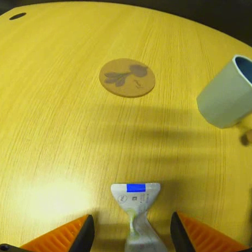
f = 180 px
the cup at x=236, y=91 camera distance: 17.2 centimetres
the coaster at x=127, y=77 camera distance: 25.0 centimetres
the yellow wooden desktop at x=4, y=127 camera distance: 18.8 centimetres
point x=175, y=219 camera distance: 12.6 centimetres
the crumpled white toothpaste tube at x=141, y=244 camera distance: 12.3 centimetres
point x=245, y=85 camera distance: 15.5 centimetres
